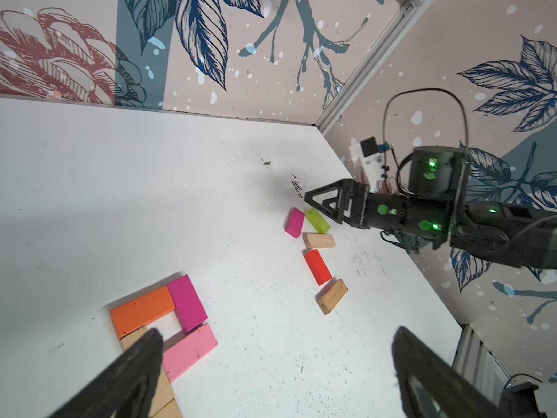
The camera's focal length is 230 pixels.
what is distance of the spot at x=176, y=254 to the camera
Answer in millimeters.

Around 333 millimeters.

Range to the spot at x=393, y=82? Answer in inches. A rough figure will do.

Around 27 inches.

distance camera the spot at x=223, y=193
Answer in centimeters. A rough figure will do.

Around 44 centimeters.

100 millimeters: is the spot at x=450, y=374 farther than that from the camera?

No.

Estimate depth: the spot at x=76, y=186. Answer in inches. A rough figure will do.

Around 12 inches.

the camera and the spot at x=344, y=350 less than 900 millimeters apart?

Yes.

